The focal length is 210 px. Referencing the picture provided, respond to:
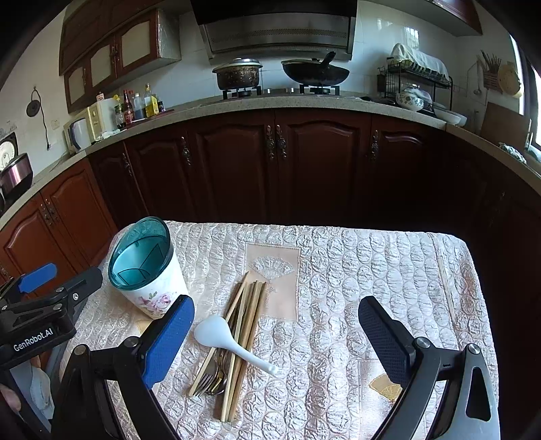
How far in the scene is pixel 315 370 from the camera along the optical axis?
241 millimetres

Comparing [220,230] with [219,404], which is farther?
[220,230]

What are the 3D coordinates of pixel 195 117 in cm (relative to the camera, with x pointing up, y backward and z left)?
(51.4, -71.9, 32.2)

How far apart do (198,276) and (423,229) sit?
117.7 centimetres

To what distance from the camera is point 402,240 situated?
348 millimetres

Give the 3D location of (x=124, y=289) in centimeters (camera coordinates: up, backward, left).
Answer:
(-6.7, -22.7, 20.2)

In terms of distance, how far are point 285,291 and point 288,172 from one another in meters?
0.660

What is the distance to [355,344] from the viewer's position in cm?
26.1

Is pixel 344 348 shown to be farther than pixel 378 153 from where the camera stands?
No

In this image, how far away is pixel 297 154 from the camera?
81.9cm

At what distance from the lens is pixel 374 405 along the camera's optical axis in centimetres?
18.4

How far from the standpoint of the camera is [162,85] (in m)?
1.026

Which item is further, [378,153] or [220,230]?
[378,153]

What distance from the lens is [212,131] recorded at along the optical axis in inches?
30.60

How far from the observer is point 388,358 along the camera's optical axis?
69mm

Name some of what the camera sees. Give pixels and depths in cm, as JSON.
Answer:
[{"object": "teal divided insert", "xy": [143, 267], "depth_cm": 29.8}, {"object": "pale quilted cloth", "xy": [372, 270], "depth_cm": 33.7}, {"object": "white plastic spoon", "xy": [219, 333], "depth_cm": 28.4}]

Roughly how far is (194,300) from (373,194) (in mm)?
891

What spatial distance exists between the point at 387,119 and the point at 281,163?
0.507 m
